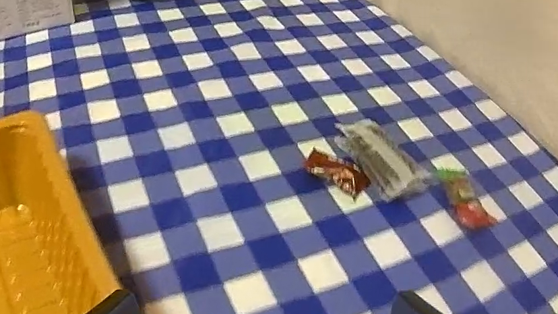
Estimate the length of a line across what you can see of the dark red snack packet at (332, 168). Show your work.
Real size ≈ 5.3 cm
Endpoints: (309, 154), (365, 188)
Apparent size = sqrt((365 - 309)^2 + (188 - 154)^2) = 66 px
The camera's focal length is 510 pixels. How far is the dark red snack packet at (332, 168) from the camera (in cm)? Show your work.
Distance from the camera = focal length * real size / apparent size = 510 * 5.3 / 66 = 41.0 cm
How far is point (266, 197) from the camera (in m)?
0.39
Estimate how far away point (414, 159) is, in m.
0.44
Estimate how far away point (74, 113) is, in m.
0.44
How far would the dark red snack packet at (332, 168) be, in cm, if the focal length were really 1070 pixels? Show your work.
Distance from the camera = focal length * real size / apparent size = 1070 * 5.3 / 66 = 85.9 cm
